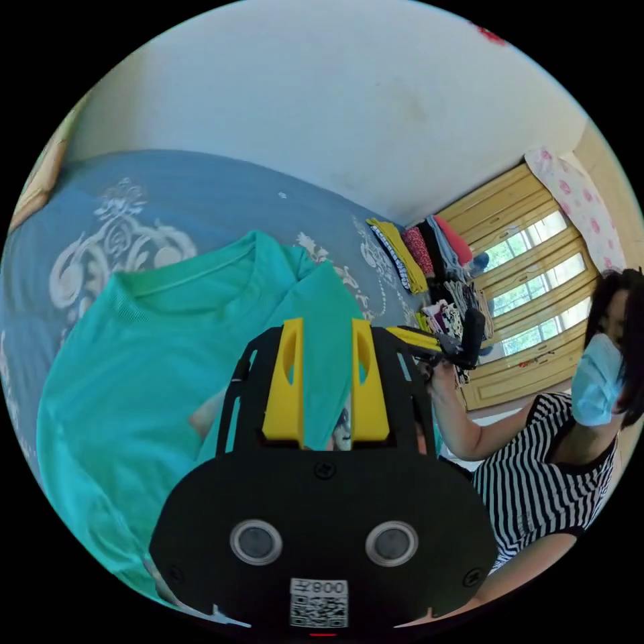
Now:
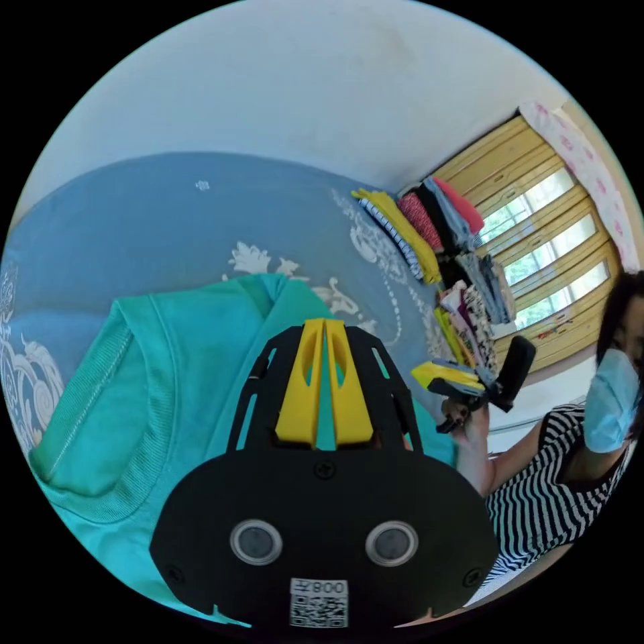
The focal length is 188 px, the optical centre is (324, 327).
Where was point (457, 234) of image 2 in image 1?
[447, 263]
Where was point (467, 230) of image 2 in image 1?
[456, 261]
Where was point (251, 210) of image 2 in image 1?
[307, 219]
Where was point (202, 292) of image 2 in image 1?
[289, 247]
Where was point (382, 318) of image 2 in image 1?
[372, 299]
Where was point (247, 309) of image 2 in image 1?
[307, 261]
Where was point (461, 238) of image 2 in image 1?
[450, 267]
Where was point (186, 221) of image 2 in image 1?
[276, 214]
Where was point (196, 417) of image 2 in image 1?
[279, 293]
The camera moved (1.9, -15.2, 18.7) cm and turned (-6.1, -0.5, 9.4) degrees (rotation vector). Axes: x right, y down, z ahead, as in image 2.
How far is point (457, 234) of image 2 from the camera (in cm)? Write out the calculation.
Same point in image 1: (447, 263)
Lens distortion: too large to triangulate
Depth ≈ 73.3 cm
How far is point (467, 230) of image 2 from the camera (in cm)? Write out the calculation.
Same point in image 1: (456, 261)
Lens distortion: too large to triangulate
Depth ≈ 71.5 cm
